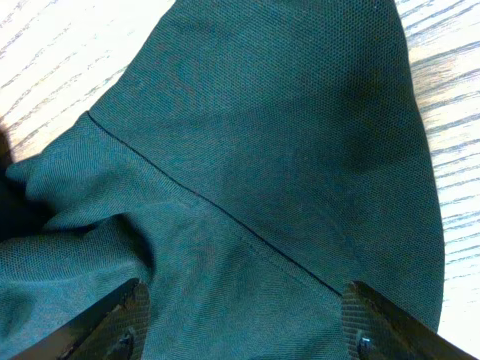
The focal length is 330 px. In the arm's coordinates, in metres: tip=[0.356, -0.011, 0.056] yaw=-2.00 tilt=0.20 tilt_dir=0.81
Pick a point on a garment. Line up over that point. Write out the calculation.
Garment: at (234, 186)
Going straight down, the gripper lands at: (269, 207)
Error right in the picture ≈ -0.016 m
Error up in the picture ≈ 0.009 m
Picture right, in the arm's axes = (cos(yaw), sin(yaw)) = (cos(-2.00), sin(-2.00)) = (-0.416, -0.909)
Picture up, in the arm's axes = (-sin(yaw), cos(yaw)) = (0.909, -0.416)
Move = error right × picture right + error up × picture up = -0.016 × (-0.416, -0.909) + 0.009 × (0.909, -0.416) = (0.015, 0.011) m
New position = tip + move = (0.356, -0.011) + (0.015, 0.011) = (0.371, 0.000) m
Distance to move = √(0.015² + 0.011²) = 0.019 m
Lined up to begin with (within 0.02 m)? 0.019 < 0.02, so yes
